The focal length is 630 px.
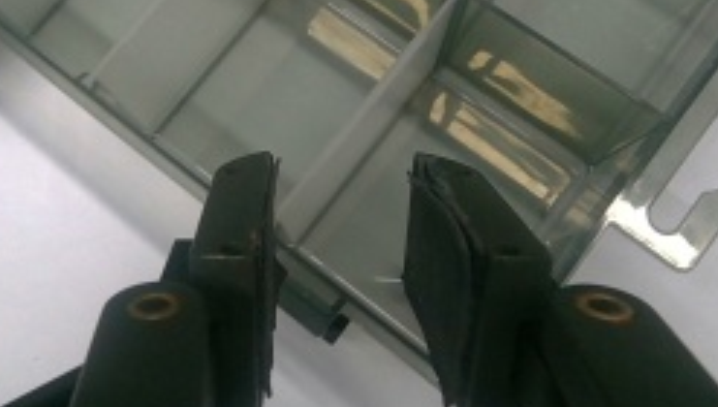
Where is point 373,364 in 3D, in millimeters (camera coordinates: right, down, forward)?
(3, 40, 157)

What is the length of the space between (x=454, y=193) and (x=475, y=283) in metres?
0.02

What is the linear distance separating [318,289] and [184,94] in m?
0.07

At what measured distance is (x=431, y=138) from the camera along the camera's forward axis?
16.6 cm

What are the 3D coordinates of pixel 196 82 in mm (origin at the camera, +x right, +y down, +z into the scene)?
(-44, -33, 167)

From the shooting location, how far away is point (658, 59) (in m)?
0.17

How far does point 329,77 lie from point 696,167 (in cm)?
8.7

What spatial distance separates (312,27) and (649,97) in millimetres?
87

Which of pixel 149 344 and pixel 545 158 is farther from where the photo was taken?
pixel 545 158

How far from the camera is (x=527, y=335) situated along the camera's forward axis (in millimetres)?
78

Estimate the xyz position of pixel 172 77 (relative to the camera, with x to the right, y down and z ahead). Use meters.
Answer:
(-0.046, -0.031, 0.152)

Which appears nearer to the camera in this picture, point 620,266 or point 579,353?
point 579,353

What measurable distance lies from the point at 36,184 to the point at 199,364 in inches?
5.00

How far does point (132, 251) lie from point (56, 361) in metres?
0.03

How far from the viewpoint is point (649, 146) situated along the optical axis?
0.13 metres

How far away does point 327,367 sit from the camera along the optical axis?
0.514 feet

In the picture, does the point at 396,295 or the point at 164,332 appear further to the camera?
the point at 396,295

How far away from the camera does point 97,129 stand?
0.17 metres

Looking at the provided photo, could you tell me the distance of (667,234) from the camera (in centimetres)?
12.9

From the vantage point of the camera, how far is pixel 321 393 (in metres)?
0.15

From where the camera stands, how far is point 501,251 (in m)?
0.08
